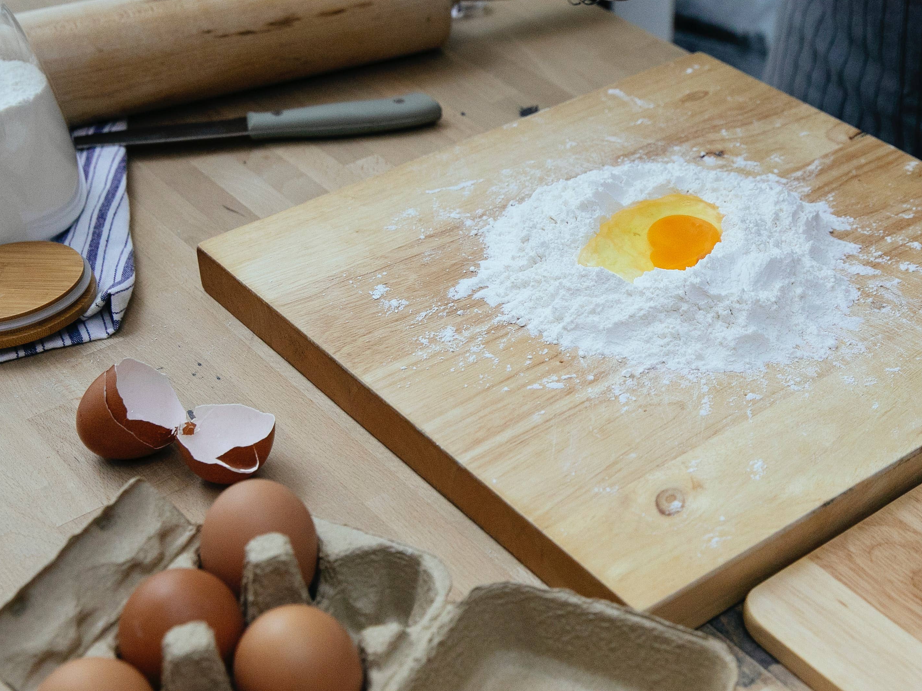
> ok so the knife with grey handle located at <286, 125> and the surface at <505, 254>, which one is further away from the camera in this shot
The knife with grey handle located at <286, 125> sits farther back.
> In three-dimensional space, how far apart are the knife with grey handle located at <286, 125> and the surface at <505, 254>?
Around 19.7 centimeters.
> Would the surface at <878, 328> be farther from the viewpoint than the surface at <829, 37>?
No.
